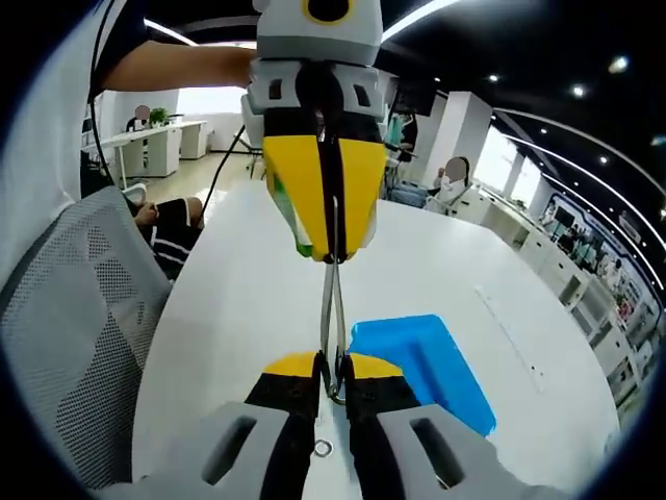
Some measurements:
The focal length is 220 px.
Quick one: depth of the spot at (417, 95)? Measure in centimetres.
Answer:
roughly 133 cm
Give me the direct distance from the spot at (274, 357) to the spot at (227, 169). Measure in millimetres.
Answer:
roughly 3439 mm
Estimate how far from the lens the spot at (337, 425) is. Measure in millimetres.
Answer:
roughly 162 mm
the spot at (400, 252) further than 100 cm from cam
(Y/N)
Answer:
N
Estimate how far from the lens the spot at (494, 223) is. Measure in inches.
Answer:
roughly 98 in
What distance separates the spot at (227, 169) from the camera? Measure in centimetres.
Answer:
roughly 291 cm
